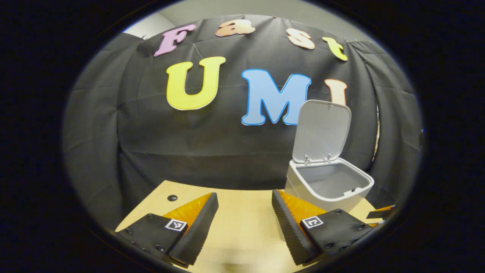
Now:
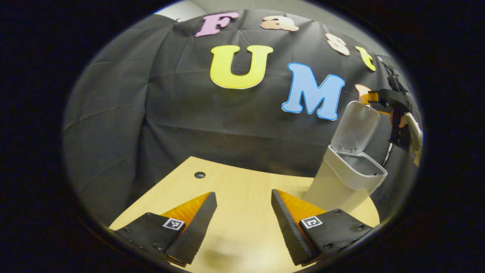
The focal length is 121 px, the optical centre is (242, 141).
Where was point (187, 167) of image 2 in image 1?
[161, 191]
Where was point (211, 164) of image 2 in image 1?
[184, 186]
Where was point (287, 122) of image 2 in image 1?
[252, 135]
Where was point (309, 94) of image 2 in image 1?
[270, 101]
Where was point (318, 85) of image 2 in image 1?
[279, 90]
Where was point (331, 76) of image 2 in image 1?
[294, 75]
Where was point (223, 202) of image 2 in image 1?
hidden
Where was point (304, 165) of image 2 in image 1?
[279, 178]
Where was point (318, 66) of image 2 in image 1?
[277, 68]
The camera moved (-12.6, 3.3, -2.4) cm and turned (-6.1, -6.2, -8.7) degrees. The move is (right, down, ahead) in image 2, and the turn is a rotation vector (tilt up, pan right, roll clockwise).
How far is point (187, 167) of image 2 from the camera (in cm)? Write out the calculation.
Same point in image 1: (161, 191)
Lens distortion: too large to triangulate
Depth ≈ 61.2 cm
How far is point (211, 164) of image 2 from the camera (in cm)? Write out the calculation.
Same point in image 1: (184, 186)
Lens distortion: too large to triangulate
Depth ≈ 67.7 cm
